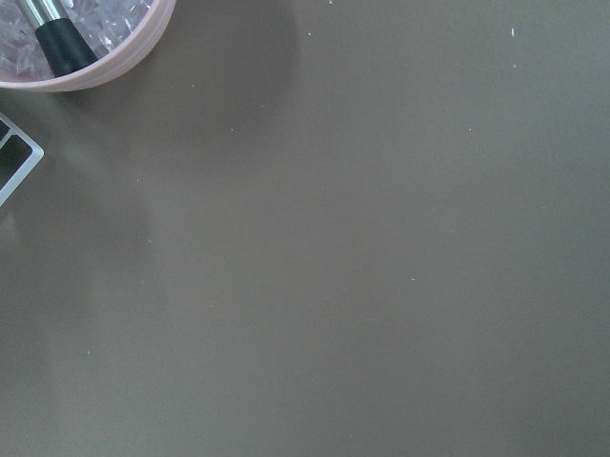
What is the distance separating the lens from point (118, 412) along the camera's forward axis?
0.379 meters

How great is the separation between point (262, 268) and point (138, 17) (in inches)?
8.21

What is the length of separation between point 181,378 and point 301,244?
15.4 cm

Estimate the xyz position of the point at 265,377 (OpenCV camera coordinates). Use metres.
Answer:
(-0.034, 0.125, 0.379)

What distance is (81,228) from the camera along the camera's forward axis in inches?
14.77

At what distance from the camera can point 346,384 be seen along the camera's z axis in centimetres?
38.0

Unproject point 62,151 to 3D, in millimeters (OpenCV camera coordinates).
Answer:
(-205, -67, 373)

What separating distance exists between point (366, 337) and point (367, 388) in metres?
0.044

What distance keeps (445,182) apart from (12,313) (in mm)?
385

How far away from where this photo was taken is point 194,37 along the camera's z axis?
37.1 centimetres

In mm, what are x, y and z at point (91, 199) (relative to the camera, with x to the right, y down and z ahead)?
(-181, -27, 374)

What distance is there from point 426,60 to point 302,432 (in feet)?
1.095

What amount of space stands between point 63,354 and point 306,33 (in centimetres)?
34.2

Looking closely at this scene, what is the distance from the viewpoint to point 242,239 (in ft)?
1.233

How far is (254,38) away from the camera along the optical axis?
14.62 inches

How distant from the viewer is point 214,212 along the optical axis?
1.231ft

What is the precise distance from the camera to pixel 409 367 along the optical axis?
37.9 cm

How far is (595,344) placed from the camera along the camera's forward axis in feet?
1.246
